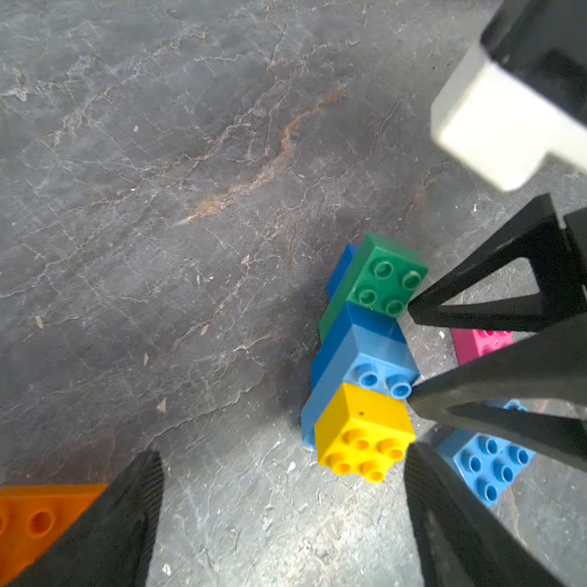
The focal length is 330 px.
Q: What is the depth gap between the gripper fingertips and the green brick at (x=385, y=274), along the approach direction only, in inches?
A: 3.5in
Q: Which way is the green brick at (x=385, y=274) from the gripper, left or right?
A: right
